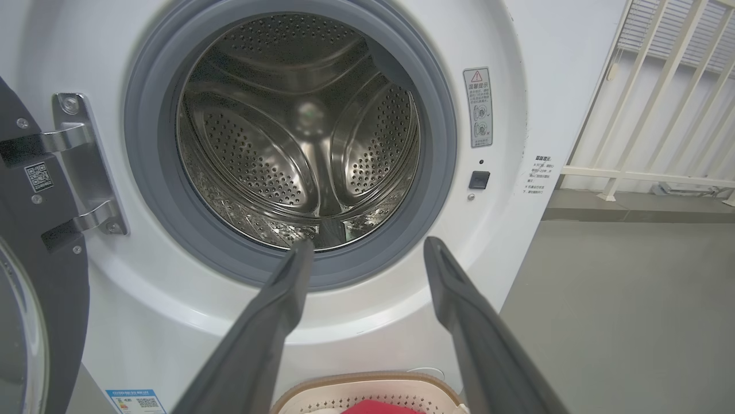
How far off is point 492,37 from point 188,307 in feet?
1.441

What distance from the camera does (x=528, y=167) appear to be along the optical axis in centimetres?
30.9

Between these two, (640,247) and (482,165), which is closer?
(482,165)

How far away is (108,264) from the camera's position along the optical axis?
0.918 ft

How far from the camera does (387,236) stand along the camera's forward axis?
1.196 feet

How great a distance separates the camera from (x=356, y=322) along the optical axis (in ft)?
1.291

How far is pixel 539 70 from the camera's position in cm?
26.1

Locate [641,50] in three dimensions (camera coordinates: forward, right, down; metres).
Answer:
(1.181, 1.224, -0.687)

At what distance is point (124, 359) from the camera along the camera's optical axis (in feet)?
1.110

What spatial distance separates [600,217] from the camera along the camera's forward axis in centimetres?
137.7

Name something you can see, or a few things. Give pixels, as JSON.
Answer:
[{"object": "washing machine door", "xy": [39, 241]}, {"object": "drum", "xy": [298, 137]}]

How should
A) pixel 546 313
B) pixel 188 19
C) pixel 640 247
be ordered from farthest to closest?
pixel 640 247, pixel 546 313, pixel 188 19

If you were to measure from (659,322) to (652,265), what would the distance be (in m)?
0.379

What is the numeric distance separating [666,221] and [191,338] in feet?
6.784

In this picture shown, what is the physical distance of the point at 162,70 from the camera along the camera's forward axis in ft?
0.721

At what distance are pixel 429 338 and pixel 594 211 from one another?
1.415 meters

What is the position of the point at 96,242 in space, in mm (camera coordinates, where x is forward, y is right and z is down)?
(268, -272, 39)

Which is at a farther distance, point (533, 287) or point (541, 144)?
point (533, 287)
